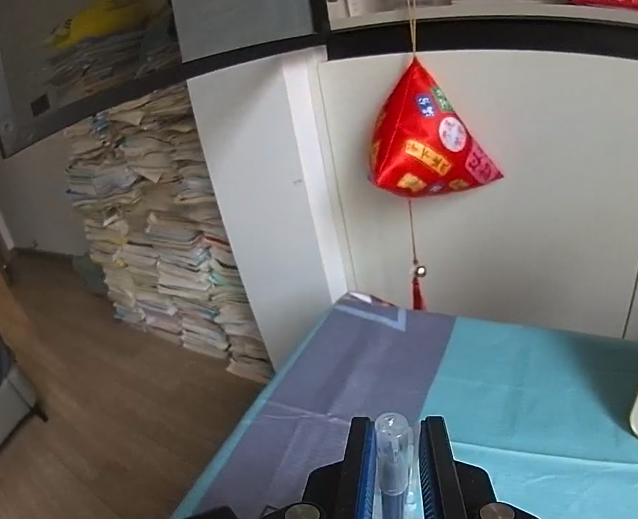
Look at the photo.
**Question:** The spot at column 338, row 515 or the spot at column 394, row 35, which one's closer?
**Answer:** spot at column 338, row 515

**Question:** How far into the scene is the spot at column 400, row 131, counting from the camera in metres? Just the number.
**Answer:** 0.532

**Question:** distance from camera to the spot at column 585, row 500 in metres? Just the number.
**Answer:** 0.271

